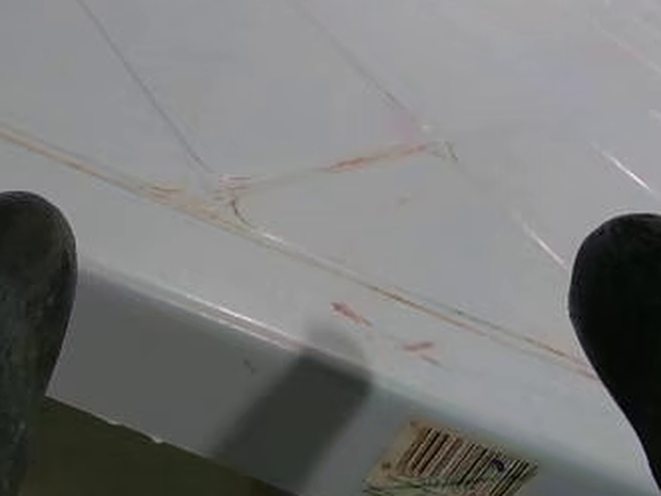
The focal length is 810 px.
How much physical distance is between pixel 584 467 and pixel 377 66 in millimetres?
178

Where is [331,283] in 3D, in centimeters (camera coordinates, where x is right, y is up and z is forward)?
(0.0, -0.8, 18.7)

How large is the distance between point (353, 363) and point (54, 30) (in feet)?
0.418

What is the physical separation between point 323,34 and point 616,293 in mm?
238

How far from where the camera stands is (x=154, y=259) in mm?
164

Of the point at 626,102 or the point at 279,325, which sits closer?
the point at 279,325

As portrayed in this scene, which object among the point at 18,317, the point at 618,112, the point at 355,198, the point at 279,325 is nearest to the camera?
the point at 18,317

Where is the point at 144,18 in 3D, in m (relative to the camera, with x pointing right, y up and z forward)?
(-0.060, 0.074, 0.252)

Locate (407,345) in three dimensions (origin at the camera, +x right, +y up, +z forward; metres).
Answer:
(0.016, -0.021, 0.181)

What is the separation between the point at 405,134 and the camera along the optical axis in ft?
0.887

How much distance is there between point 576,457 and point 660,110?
31.8 cm

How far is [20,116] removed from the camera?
0.595 ft

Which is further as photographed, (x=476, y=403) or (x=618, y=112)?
(x=618, y=112)

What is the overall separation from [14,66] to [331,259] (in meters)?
0.093

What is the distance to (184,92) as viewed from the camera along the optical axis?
0.743ft

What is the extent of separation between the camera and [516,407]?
0.599 feet

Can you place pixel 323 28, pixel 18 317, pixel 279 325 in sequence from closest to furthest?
pixel 18 317, pixel 279 325, pixel 323 28

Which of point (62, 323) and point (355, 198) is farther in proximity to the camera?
point (355, 198)

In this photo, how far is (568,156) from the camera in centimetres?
32.6

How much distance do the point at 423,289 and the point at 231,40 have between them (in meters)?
0.119

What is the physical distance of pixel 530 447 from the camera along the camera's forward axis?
18.1 cm

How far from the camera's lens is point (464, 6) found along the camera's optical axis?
1.462ft

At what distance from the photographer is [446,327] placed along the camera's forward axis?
7.63 inches
